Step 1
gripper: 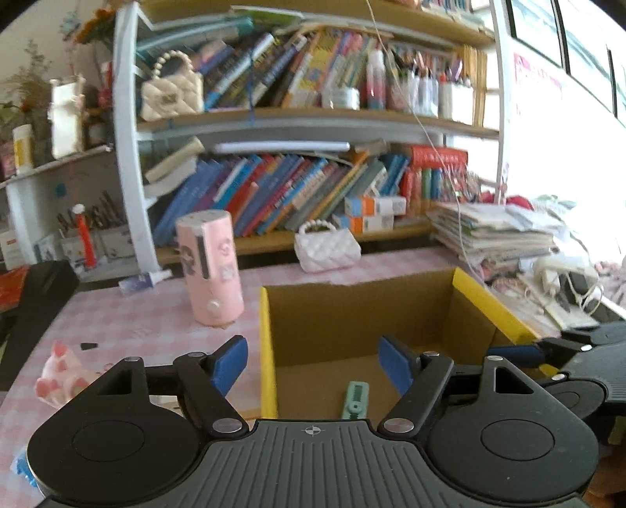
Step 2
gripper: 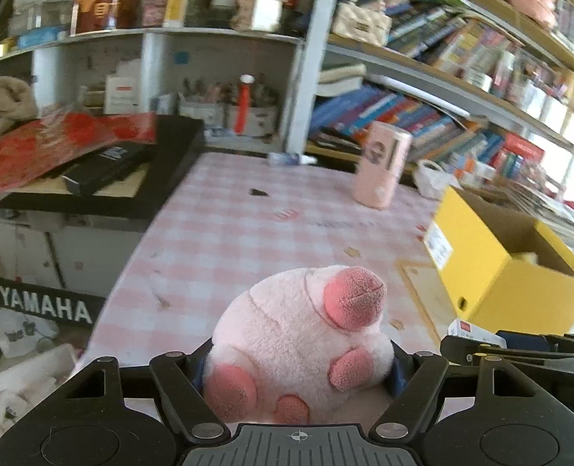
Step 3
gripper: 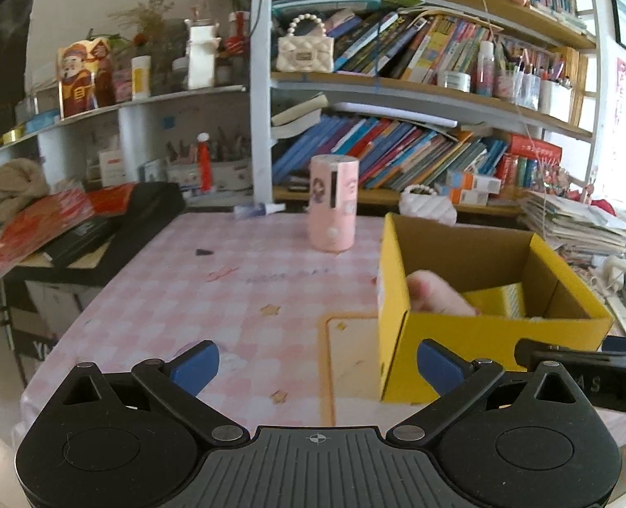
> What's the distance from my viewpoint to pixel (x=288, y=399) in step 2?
93 mm
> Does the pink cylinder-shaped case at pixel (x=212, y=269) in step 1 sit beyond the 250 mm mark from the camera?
Yes
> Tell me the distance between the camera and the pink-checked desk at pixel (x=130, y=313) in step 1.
446 mm
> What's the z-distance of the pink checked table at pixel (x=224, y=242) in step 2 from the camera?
417 mm
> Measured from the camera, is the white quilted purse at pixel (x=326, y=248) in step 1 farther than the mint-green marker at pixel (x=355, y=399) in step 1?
Yes
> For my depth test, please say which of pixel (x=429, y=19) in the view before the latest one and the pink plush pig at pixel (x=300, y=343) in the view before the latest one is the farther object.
Pixel (x=429, y=19) in the view before the latest one
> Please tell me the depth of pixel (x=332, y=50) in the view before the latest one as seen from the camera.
723 mm
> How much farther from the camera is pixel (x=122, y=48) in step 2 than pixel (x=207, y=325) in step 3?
438 mm
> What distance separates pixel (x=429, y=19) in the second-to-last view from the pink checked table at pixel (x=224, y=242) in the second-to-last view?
752 mm
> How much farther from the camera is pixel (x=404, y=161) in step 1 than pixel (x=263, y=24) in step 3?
175 mm
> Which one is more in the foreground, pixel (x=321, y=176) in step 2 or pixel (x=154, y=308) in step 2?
Pixel (x=154, y=308) in step 2
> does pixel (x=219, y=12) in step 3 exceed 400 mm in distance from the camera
Yes
